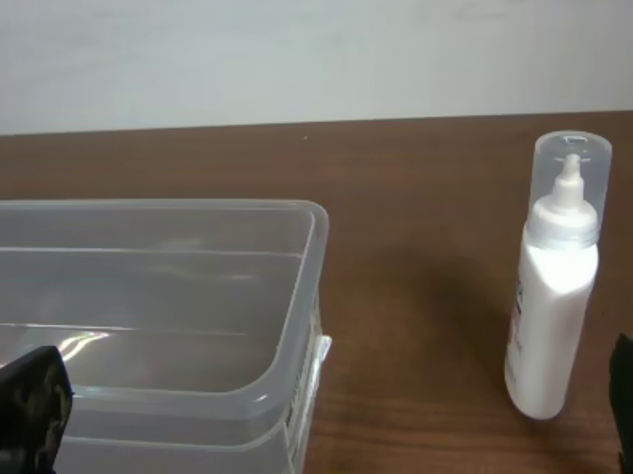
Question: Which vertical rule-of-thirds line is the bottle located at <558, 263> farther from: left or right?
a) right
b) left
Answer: b

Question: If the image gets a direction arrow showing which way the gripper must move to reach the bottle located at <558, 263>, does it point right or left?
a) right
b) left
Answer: a

